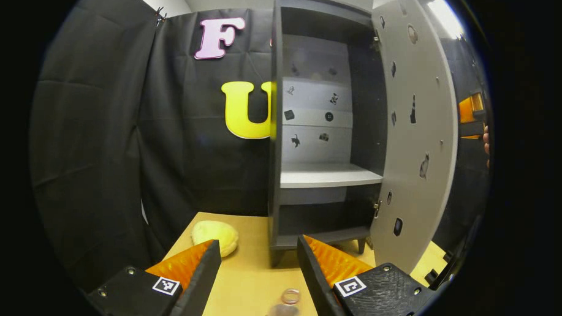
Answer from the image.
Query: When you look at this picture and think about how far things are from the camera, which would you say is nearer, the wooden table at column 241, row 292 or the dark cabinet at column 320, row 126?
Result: wooden table
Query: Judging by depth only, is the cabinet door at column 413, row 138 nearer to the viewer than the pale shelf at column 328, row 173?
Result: yes
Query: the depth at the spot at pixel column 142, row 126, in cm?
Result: 88.7
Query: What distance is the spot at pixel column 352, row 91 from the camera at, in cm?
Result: 78.9
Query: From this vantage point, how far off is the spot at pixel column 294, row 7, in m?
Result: 0.469
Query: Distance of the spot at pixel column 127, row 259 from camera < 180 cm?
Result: yes
